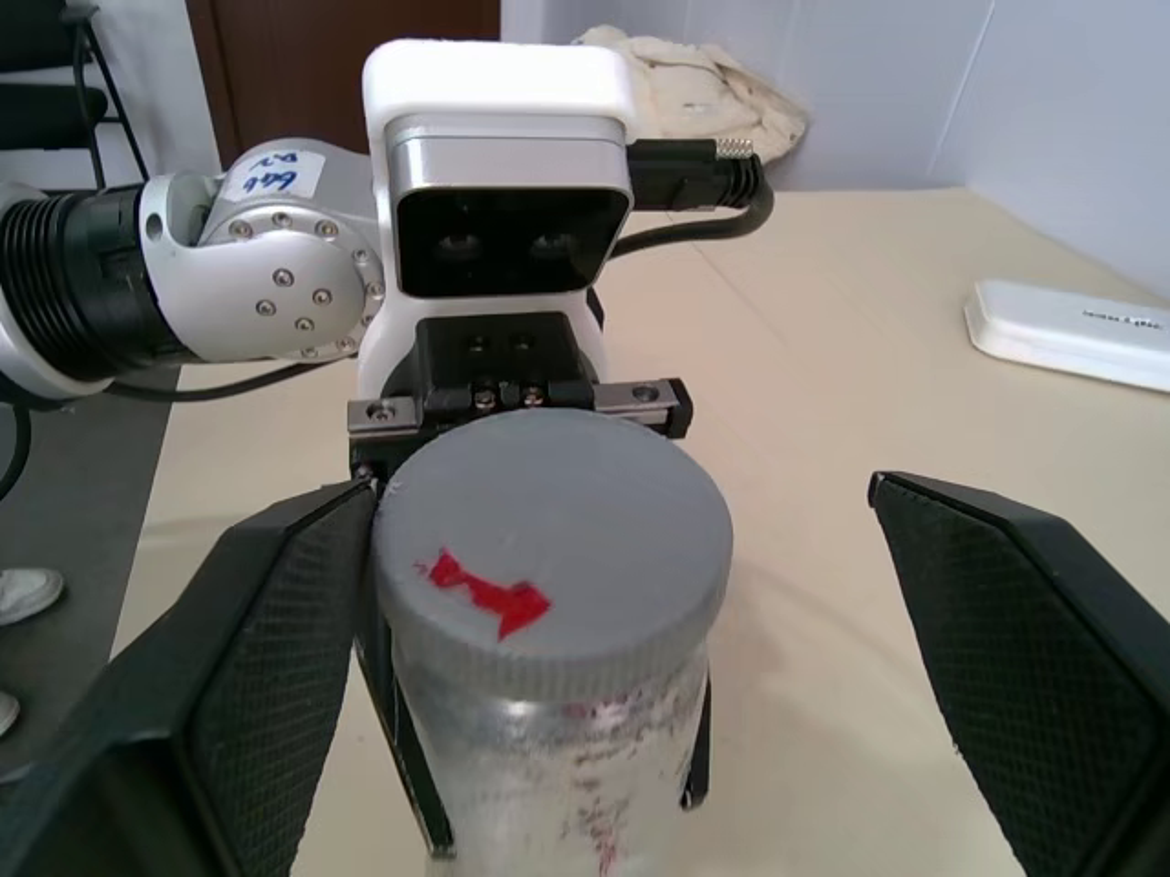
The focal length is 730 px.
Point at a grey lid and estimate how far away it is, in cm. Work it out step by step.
Position in the image: (582, 507)
Edges: (375, 555), (730, 555)
Apparent size = 730 - 375 = 355 px
Actual size: about 4.5 cm
Distance = focal length * actual size / apparent size = 730 * 4.5 / 355 = 9.3 cm
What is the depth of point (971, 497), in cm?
8.4
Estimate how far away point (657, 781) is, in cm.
9.9
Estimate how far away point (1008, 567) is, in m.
0.07
